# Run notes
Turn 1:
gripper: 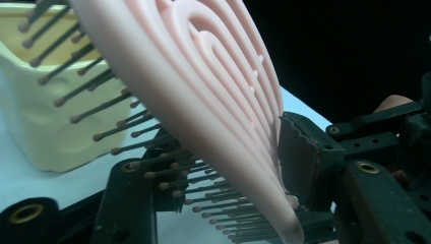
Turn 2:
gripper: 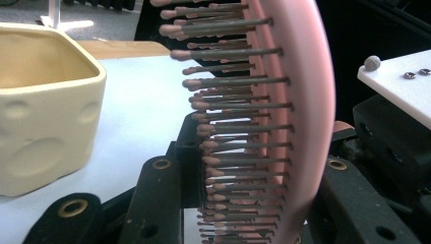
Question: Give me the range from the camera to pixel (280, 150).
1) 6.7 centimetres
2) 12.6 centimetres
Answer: 1)

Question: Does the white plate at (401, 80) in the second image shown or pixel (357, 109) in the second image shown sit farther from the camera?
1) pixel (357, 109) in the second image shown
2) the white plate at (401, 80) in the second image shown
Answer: 1)

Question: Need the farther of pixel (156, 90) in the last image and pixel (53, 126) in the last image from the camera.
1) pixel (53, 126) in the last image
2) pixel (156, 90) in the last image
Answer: 2)

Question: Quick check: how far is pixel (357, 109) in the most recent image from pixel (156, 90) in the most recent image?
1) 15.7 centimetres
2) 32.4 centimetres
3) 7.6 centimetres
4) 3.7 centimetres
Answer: 2)

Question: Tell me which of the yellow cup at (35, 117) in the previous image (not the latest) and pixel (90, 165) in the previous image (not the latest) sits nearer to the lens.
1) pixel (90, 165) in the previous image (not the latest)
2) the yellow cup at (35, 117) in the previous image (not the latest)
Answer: 2)

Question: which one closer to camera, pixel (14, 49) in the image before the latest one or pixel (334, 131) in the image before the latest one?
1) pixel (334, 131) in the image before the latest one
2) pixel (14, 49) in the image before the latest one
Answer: 1)

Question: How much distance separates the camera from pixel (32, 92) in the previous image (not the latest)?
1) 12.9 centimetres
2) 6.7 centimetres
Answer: 1)

